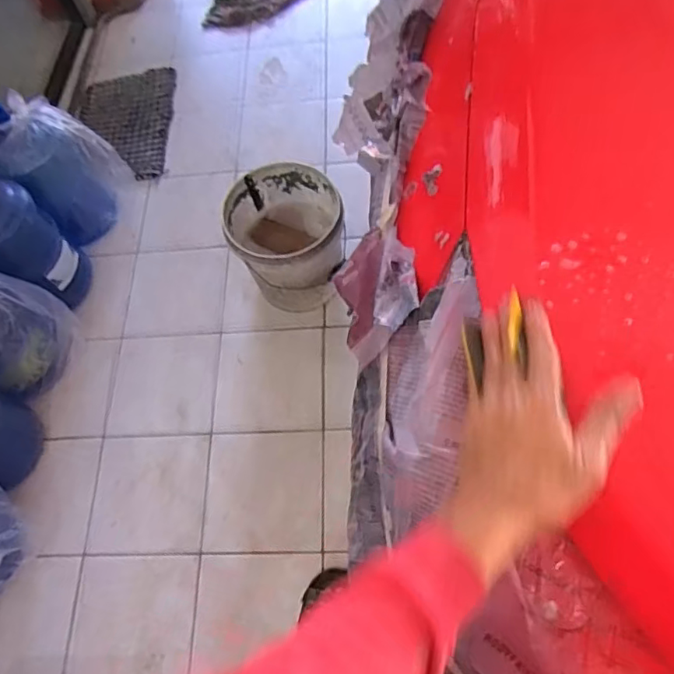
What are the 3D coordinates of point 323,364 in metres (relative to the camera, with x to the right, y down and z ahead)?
(-0.036, 0.074, 1.530)

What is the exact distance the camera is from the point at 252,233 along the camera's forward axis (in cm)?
155.5

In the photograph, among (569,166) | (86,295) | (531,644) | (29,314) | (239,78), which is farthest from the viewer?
(239,78)

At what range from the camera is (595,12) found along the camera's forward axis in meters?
0.564

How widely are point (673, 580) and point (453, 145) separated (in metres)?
0.448

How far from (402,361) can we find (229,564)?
958 millimetres

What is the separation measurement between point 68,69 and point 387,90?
5.966ft

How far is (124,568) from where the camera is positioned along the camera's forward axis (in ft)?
4.418

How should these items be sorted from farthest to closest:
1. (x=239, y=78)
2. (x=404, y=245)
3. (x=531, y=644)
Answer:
(x=239, y=78), (x=404, y=245), (x=531, y=644)

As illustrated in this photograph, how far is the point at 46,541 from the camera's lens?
4.432 feet

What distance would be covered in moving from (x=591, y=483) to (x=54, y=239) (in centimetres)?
154.5

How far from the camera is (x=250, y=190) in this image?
4.890ft

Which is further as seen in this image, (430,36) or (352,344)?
(430,36)

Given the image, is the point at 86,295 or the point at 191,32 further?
the point at 191,32

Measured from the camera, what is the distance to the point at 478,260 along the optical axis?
545 millimetres

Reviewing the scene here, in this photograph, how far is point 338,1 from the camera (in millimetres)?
2117

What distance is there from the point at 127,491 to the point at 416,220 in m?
1.119

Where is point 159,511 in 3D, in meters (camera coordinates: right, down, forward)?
(-0.433, 0.425, 1.397)

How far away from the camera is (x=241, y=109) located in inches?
76.46

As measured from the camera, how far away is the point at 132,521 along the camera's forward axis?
54.95 inches

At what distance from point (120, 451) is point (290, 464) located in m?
0.442

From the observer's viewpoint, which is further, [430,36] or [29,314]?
[29,314]

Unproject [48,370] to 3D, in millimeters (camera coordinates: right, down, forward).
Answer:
(-758, 87, 1507)
